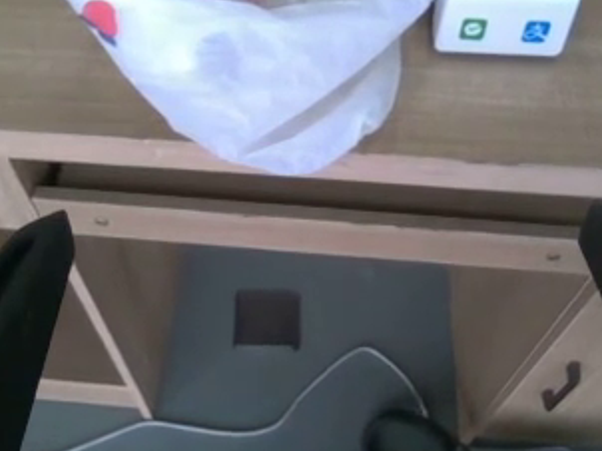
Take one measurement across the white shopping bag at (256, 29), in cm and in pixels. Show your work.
True size ~ 20.8 cm
Opposite edges: (94, 29), (403, 29)
Apparent size = 403 - 94 = 309 px
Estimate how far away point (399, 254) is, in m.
0.575
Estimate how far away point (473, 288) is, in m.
1.053
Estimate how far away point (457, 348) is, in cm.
112.7
